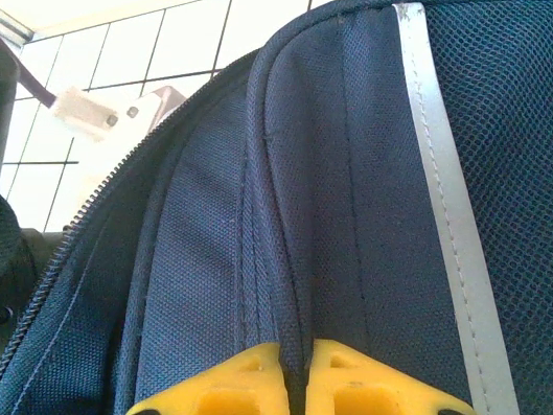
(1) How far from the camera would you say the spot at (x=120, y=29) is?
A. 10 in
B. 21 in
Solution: B
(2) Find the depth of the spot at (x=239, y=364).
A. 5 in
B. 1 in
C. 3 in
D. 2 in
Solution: C
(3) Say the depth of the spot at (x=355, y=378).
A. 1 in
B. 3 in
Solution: B
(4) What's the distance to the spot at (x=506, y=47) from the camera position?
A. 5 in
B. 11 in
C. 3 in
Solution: A
